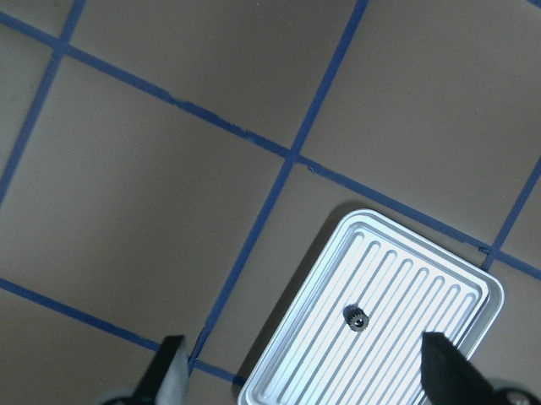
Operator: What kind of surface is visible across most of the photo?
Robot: It is a flat brownish-grey surface divided by a grid of dark blue lines.
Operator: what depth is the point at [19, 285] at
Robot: 15.5 inches
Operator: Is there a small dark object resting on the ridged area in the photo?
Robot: Yes, there is.
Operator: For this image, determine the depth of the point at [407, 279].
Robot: 16.2 inches
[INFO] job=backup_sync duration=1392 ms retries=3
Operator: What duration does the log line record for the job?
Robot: 1392 ms
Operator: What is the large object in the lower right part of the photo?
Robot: It is a pale, ridged tray with rounded corners and a raised rim.
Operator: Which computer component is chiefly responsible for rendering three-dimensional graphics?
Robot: The graphics processing unit (GPU)
